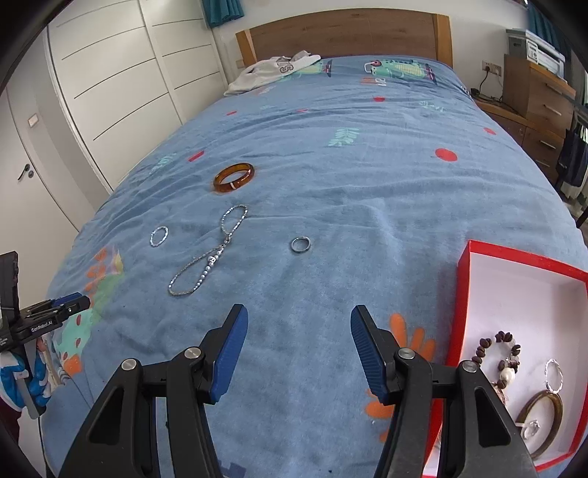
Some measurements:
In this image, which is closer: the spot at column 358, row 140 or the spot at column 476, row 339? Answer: the spot at column 476, row 339
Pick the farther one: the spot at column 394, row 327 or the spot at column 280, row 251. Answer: the spot at column 280, row 251
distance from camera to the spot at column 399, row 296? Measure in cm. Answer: about 18.7 centimeters
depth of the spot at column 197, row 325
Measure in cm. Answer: about 21.1 centimeters
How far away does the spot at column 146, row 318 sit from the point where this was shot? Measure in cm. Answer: about 23.4 centimeters
